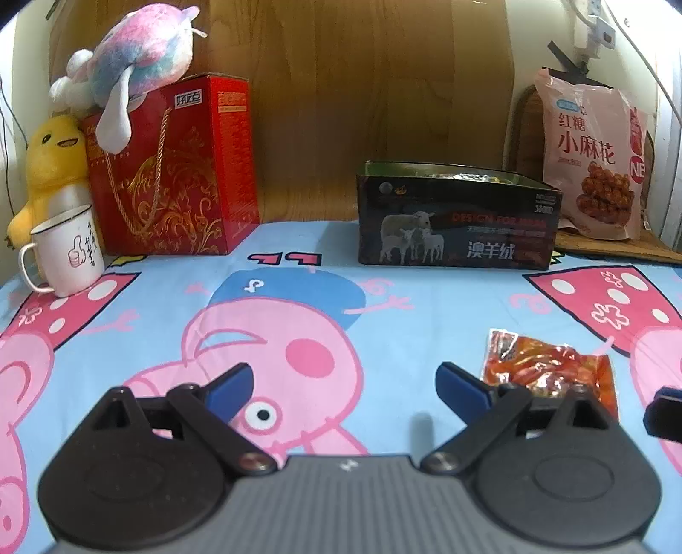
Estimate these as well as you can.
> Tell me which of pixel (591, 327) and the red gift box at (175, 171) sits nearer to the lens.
Pixel (591, 327)
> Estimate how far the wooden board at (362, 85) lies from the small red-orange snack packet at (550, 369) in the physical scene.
37.6 cm
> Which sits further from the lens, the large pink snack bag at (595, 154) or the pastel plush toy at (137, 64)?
The large pink snack bag
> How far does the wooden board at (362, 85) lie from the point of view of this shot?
34.4 cm
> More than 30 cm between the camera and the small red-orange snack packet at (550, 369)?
Nope
